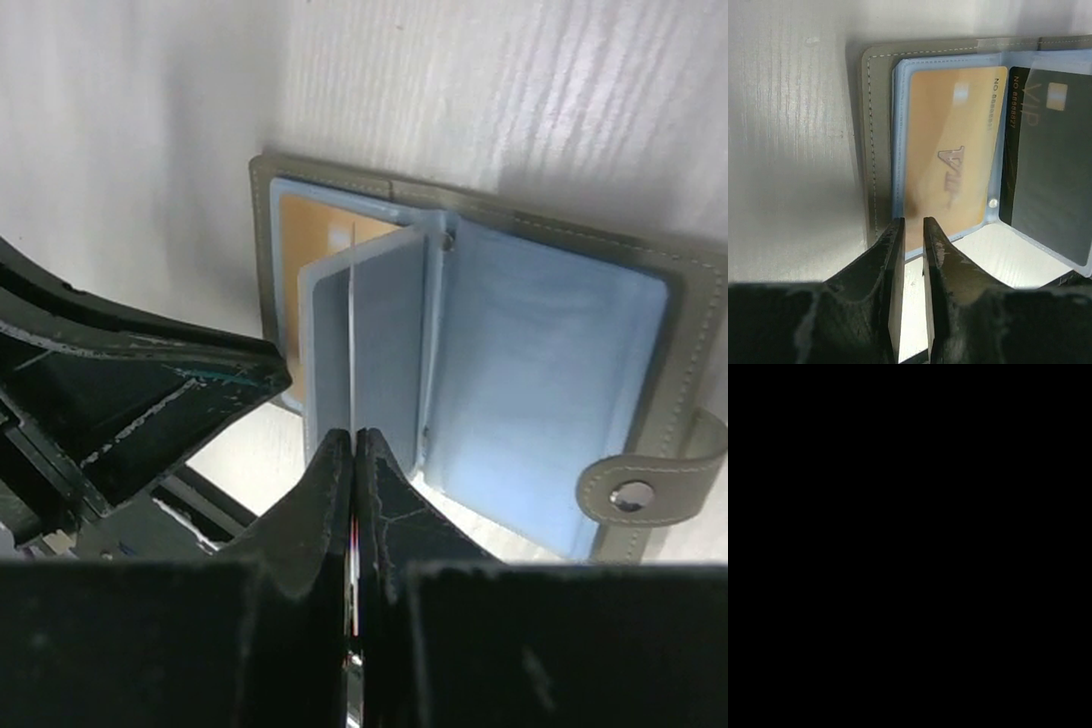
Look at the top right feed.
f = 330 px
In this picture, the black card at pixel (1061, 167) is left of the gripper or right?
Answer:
right
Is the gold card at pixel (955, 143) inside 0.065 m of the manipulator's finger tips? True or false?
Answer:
true
